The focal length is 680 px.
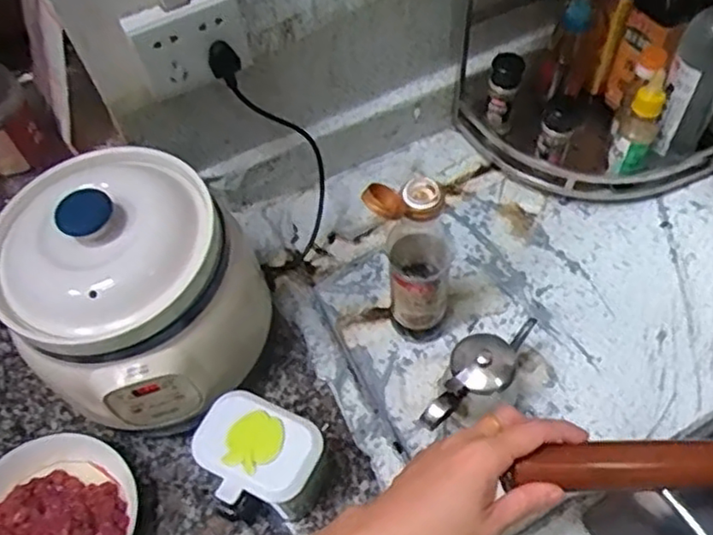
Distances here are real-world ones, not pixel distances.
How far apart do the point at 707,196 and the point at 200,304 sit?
643 mm

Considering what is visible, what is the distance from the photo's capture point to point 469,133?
3.044ft

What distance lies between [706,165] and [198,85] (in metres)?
0.629

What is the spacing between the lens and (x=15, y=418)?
0.731 meters

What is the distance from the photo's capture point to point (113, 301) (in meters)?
0.573

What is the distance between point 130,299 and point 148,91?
0.229 meters

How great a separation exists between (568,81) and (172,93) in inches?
19.00

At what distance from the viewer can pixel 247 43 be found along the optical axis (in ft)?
2.312

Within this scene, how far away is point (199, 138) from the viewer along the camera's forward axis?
777 millimetres

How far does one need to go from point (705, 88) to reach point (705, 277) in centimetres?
21.3

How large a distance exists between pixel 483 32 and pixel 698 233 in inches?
14.23

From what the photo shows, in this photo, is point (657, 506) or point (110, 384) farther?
point (657, 506)

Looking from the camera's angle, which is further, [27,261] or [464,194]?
[464,194]

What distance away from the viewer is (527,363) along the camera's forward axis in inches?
29.37

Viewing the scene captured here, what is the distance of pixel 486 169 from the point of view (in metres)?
0.902

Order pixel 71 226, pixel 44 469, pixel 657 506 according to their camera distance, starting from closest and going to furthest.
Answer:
pixel 71 226
pixel 44 469
pixel 657 506

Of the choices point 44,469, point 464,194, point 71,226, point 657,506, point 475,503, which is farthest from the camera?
point 464,194

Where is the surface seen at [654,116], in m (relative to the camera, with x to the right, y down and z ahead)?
(0.338, -0.171, 0.775)

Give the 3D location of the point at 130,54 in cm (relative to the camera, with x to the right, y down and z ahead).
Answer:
(-21.1, -19.9, 64.8)

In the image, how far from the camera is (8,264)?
602 mm

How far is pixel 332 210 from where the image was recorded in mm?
871

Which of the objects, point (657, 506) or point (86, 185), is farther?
point (657, 506)

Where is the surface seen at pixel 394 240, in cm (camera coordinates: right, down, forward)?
(4.0, -2.8, 70.7)
